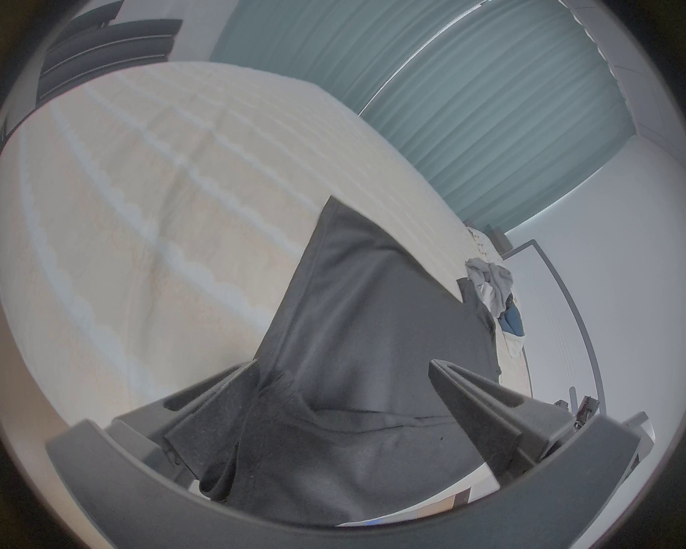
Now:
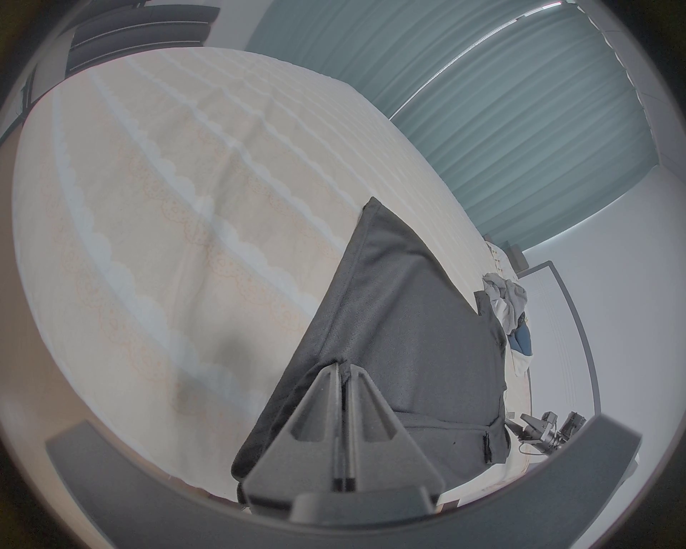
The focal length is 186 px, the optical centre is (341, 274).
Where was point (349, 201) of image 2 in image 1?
[308, 203]
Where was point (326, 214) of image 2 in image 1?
[280, 220]
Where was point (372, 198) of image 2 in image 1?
[331, 198]
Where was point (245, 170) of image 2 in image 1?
[192, 186]
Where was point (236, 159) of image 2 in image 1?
[183, 176]
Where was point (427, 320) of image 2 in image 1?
[402, 316]
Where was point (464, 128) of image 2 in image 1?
[435, 117]
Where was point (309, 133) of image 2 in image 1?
[264, 137]
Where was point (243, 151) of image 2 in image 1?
[190, 167]
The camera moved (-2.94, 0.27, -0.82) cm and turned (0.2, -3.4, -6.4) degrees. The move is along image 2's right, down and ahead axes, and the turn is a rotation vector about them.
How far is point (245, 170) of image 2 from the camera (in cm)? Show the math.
Same point in image 1: (192, 186)
Lens distortion: too large to triangulate
Estimated depth ≈ 15.0 cm
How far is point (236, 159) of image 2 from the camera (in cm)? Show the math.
Same point in image 1: (183, 176)
Lens distortion: too large to triangulate
Estimated depth ≈ 14.7 cm
